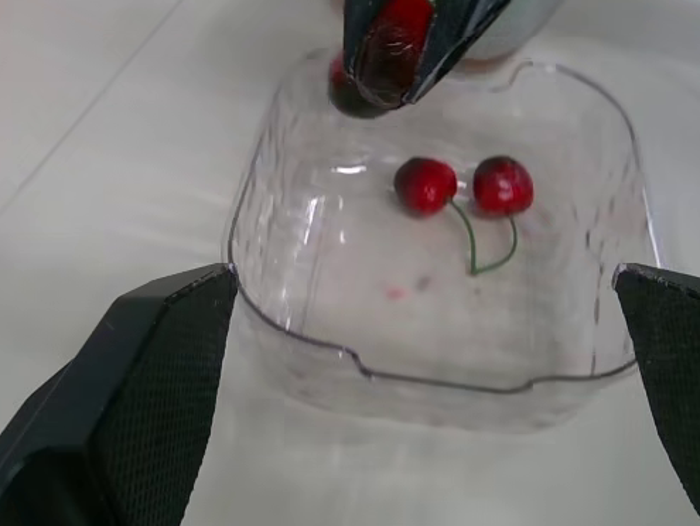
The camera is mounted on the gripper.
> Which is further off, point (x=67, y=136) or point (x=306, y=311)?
point (x=67, y=136)
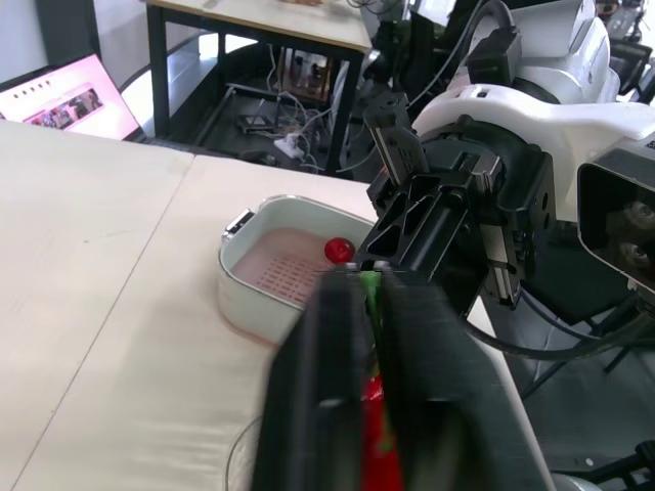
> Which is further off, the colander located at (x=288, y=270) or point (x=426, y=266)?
the colander located at (x=288, y=270)
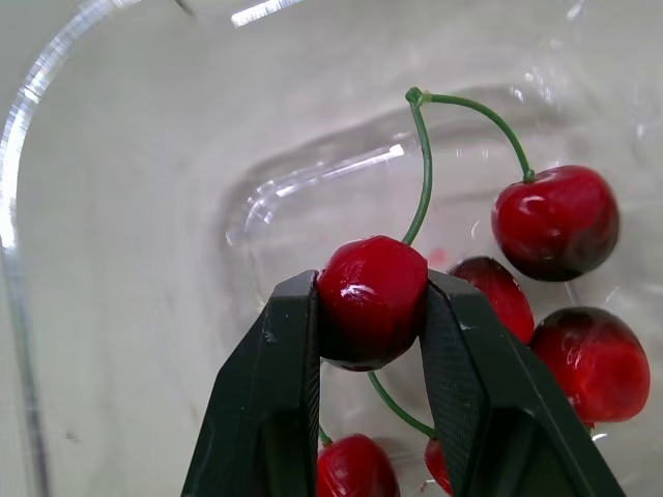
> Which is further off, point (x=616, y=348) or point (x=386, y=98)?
point (x=386, y=98)
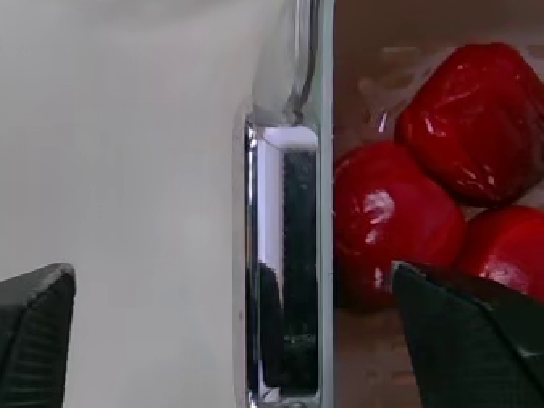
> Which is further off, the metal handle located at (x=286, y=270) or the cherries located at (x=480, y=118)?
the cherries
